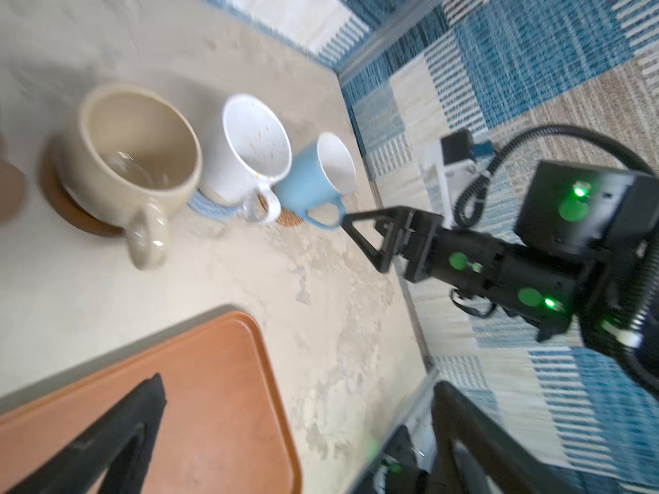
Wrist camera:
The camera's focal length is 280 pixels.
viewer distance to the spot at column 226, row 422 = 283 millimeters
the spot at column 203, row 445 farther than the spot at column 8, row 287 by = 80 millimeters
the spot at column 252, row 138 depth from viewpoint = 334 millimeters
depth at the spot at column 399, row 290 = 656 millimeters
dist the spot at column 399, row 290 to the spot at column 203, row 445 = 491 millimeters
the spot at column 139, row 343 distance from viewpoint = 240 millimeters
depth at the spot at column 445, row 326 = 681 millimeters
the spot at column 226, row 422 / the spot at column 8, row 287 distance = 220 millimeters
